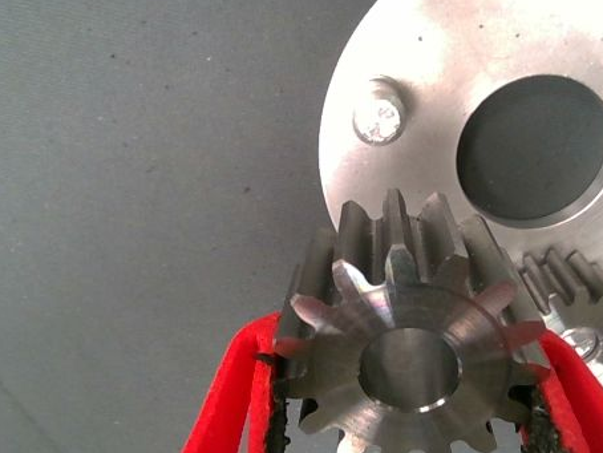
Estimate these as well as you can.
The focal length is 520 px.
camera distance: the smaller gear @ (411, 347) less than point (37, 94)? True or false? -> true
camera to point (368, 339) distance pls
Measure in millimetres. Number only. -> 77
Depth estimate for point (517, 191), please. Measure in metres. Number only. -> 0.175
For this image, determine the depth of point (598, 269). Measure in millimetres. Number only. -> 169
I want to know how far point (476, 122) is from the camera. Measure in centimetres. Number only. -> 16.7
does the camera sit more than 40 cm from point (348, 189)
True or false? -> false
